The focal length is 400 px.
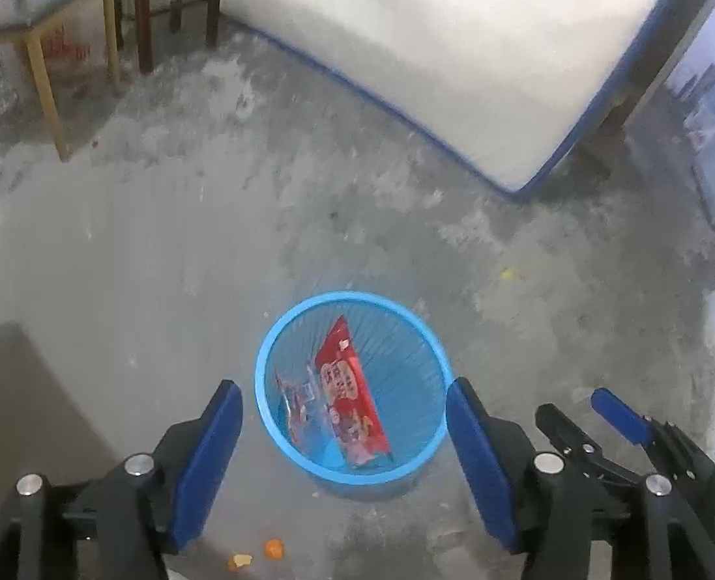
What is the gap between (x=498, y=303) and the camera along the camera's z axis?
0.88m

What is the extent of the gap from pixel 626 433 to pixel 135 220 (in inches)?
35.07

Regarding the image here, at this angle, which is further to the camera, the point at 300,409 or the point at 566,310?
the point at 566,310

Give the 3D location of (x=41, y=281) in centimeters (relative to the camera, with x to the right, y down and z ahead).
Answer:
(-64.5, -1.6, 63.1)

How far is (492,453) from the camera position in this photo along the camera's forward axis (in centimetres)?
8.7

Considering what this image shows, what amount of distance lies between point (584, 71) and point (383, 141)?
1.920ft

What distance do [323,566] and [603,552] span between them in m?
0.63

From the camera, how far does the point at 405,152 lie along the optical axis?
107.0 centimetres

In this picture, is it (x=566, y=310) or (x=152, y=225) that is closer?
(x=152, y=225)

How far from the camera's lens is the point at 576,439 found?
197 mm

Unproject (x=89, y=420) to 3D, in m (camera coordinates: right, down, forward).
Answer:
(-0.455, 0.225, 0.544)

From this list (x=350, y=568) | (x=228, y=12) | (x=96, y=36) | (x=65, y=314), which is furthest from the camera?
(x=228, y=12)

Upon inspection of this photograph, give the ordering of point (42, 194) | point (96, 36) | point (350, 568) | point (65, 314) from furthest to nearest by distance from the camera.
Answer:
point (96, 36) > point (42, 194) > point (65, 314) > point (350, 568)

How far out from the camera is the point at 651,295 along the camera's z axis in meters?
1.07

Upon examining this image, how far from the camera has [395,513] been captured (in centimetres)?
59.5

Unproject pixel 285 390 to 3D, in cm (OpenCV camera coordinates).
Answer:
(-9.9, 13.9, 53.2)

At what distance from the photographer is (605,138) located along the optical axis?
5.069 feet

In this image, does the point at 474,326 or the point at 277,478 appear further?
the point at 474,326

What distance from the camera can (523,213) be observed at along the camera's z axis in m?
1.07

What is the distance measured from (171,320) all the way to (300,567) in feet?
1.59

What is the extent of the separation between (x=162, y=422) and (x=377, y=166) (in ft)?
2.58

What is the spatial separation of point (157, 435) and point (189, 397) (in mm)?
89

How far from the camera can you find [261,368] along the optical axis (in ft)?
1.50
